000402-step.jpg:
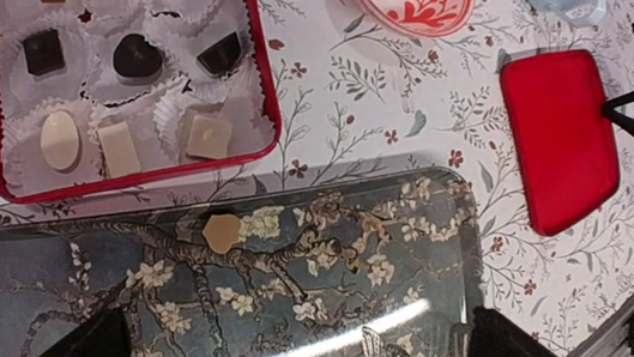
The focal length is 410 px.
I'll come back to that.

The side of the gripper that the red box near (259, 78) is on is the left.
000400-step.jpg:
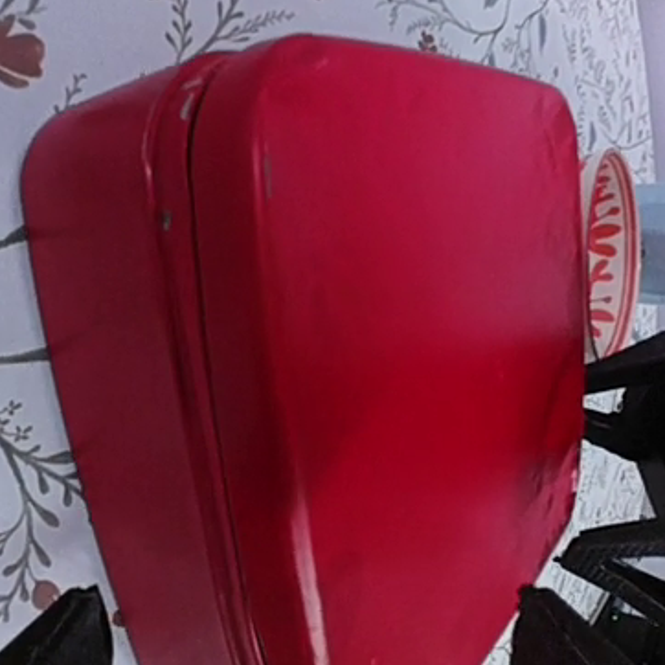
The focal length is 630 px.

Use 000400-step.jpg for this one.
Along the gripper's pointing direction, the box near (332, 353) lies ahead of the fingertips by 1.1 inches.
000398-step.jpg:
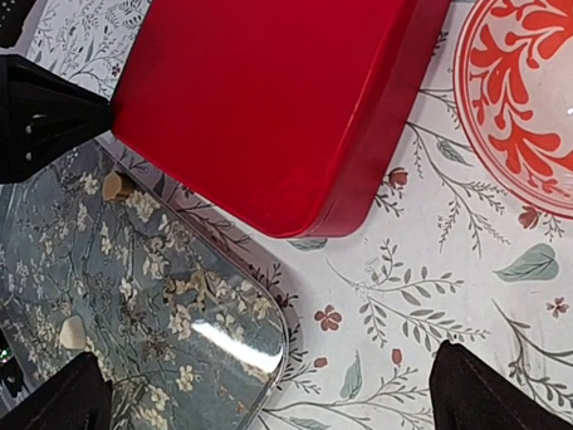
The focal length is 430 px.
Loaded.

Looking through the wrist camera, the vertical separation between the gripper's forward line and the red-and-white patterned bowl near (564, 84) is 1.8 inches up.
